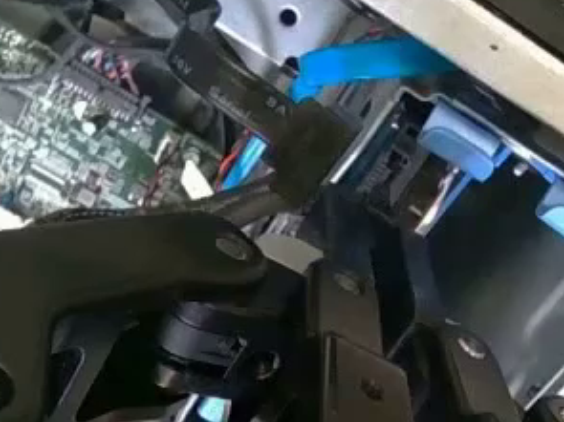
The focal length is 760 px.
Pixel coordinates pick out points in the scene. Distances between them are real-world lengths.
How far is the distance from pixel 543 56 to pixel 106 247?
0.278 ft

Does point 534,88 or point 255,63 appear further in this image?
point 255,63

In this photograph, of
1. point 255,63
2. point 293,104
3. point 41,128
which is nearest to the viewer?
point 293,104

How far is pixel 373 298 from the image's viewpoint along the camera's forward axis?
0.124 meters

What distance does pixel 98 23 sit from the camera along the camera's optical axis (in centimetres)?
29.5

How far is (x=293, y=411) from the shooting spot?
94 mm

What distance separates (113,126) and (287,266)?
202 millimetres

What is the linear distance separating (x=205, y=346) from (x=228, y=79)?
4.0 cm

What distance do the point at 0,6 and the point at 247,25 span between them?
0.461ft

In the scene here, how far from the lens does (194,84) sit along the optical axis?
0.116m

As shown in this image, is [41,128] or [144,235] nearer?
[144,235]

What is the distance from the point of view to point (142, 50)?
29.0 centimetres

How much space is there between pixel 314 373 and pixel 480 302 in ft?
0.491

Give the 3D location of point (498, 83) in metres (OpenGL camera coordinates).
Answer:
(0.040, 0.023, -0.138)

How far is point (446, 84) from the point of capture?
0.157 metres

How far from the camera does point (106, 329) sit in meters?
0.097

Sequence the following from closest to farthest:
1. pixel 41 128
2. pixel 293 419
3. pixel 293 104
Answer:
pixel 293 419
pixel 293 104
pixel 41 128

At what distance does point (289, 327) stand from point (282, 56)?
0.382 feet

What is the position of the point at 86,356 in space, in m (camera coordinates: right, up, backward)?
(-0.024, -0.018, -0.096)

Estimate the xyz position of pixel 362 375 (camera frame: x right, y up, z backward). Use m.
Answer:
(0.010, -0.021, -0.095)

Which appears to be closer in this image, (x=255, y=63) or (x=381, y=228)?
(x=381, y=228)

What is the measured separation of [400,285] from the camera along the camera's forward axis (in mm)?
142

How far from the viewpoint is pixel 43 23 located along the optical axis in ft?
1.009
